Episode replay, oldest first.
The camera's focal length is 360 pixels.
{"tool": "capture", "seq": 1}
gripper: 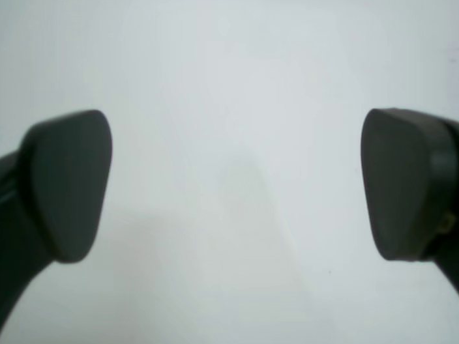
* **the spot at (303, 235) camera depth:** 0.202 m
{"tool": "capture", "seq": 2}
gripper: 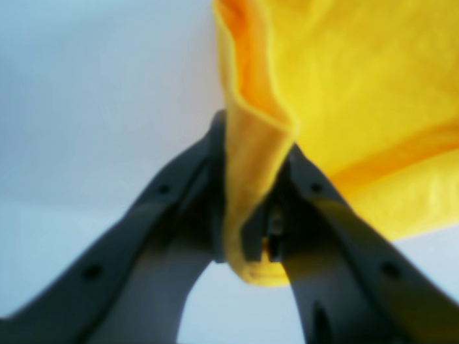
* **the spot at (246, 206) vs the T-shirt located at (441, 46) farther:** the T-shirt located at (441, 46)
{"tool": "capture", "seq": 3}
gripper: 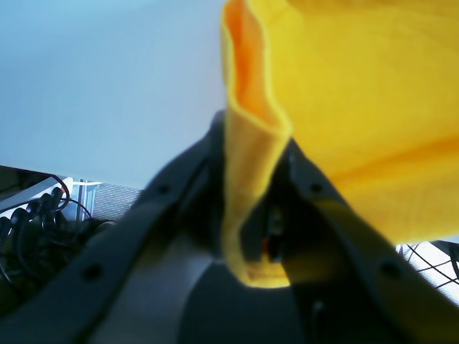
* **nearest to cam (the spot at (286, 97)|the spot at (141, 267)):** the spot at (141, 267)
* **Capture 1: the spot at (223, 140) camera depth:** 0.244 m
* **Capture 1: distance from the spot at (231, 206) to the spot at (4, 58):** 0.289 m
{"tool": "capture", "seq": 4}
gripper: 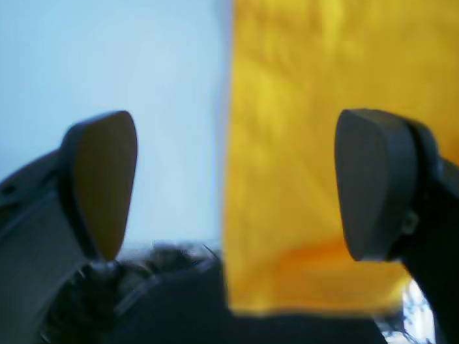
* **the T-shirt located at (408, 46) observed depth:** 0.184 m
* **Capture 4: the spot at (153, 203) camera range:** 0.212 m
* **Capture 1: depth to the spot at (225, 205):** 0.222 m
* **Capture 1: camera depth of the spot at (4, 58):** 0.350 m
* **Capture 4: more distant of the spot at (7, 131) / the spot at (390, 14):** the spot at (7, 131)
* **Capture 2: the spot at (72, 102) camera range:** 0.191 m
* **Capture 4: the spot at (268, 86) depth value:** 0.195 m
